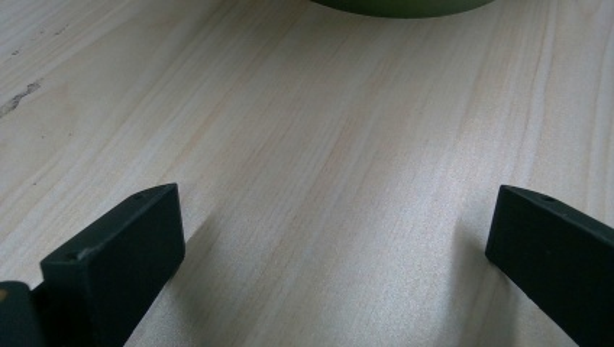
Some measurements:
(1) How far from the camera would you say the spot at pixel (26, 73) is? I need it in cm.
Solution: 13.0
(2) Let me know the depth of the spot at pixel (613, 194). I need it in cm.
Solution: 10.5
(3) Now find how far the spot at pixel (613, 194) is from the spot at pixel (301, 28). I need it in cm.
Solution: 13.4
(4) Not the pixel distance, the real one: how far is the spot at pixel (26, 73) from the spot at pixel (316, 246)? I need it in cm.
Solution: 14.0
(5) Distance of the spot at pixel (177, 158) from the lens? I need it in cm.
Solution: 11.2
